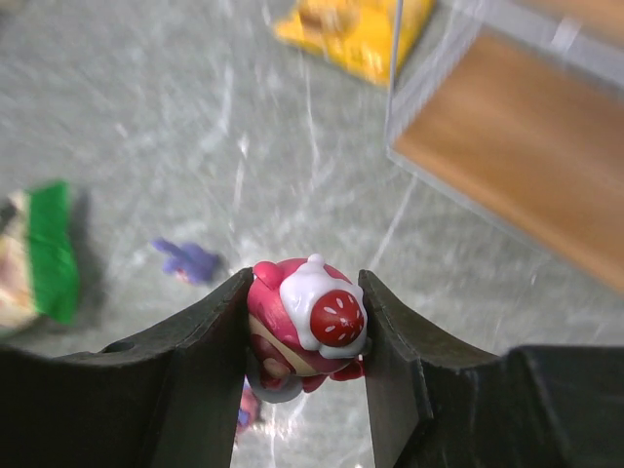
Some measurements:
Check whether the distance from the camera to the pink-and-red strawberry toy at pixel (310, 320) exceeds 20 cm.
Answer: No
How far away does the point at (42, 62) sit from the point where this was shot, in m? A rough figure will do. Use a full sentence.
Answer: The camera is separated from the point at (42, 62) by 0.57 m.
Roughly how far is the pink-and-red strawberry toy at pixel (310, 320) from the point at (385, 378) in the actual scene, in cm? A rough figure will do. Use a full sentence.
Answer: Between the pink-and-red strawberry toy at pixel (310, 320) and the point at (385, 378), the distance is 3 cm.
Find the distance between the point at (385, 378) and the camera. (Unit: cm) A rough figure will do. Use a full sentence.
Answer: From the lens, the point at (385, 378) is about 9 cm away.
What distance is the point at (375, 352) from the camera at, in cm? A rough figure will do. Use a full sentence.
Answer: Measured from the camera, the point at (375, 352) is 10 cm away.
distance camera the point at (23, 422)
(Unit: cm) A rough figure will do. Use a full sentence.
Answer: From the lens, the point at (23, 422) is about 4 cm away.
